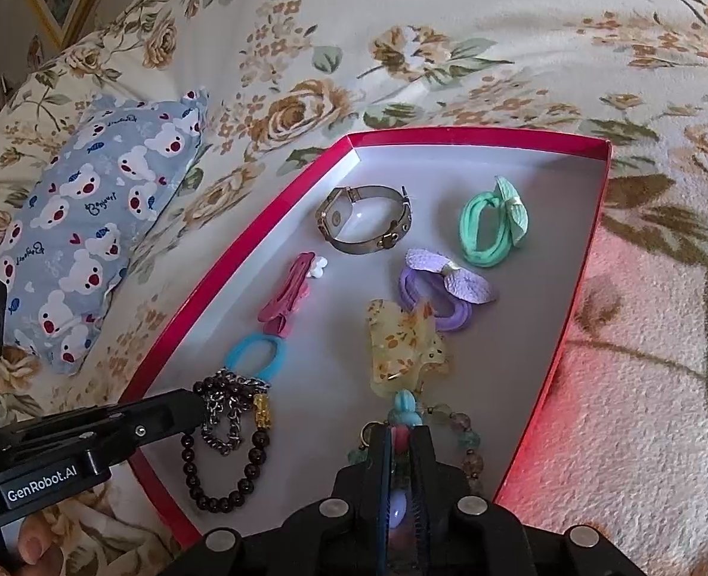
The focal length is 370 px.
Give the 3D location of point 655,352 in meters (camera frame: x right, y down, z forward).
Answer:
(0.115, 0.020, 0.105)

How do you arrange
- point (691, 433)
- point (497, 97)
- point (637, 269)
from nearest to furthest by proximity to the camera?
point (691, 433) < point (637, 269) < point (497, 97)

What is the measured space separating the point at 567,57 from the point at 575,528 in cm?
42.6

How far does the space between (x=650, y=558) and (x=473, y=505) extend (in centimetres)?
6.8

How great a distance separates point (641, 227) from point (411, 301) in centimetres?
13.1

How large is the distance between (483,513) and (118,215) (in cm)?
61.0

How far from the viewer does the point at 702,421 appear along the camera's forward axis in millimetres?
77

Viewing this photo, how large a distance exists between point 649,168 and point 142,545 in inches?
15.12

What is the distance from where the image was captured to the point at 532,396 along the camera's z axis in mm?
119

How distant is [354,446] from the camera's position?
0.450 feet

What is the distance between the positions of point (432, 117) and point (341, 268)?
21.8 cm

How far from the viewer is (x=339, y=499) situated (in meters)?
0.07

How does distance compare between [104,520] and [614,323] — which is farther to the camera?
[104,520]

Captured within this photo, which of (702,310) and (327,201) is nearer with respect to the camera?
(702,310)

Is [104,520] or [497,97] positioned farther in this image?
[497,97]

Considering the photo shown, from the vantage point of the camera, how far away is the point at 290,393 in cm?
17.1

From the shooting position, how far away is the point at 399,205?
23.3 cm

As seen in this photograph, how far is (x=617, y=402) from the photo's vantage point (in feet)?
0.33

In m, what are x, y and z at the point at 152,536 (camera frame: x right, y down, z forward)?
(-0.122, 0.134, 0.153)

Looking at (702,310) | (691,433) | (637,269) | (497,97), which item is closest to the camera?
(691,433)

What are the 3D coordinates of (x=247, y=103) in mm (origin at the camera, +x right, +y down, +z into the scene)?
(-167, -287, 503)

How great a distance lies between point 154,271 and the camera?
423mm

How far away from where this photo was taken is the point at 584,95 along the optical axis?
24.3 centimetres
